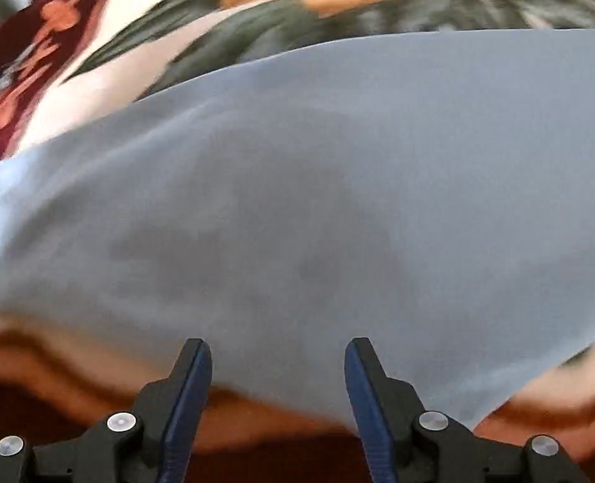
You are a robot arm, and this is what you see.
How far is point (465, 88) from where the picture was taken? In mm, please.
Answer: 179
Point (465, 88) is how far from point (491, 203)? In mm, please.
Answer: 68
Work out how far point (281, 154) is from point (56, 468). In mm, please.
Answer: 170
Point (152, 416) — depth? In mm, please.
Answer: 76
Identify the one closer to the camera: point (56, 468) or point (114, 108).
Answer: point (56, 468)
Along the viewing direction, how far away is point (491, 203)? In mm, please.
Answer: 156
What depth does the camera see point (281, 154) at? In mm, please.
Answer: 196
